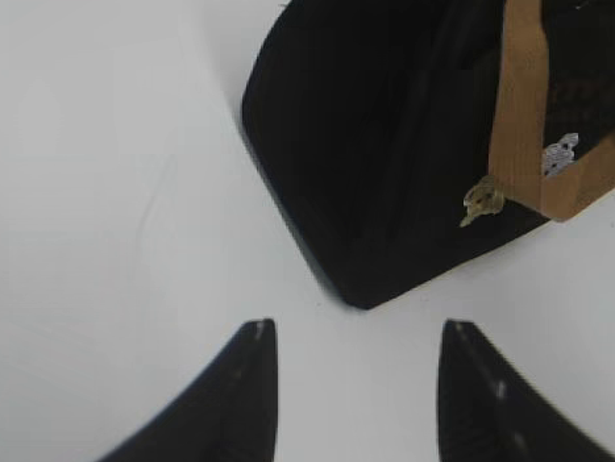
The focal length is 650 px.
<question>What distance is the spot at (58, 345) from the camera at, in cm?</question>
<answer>33.4 cm.</answer>
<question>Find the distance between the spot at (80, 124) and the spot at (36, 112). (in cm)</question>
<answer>2.7 cm.</answer>
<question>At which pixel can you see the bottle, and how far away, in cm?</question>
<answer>Not in frame.</answer>
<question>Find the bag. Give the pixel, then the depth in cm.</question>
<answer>(373, 125), 33.2 cm</answer>
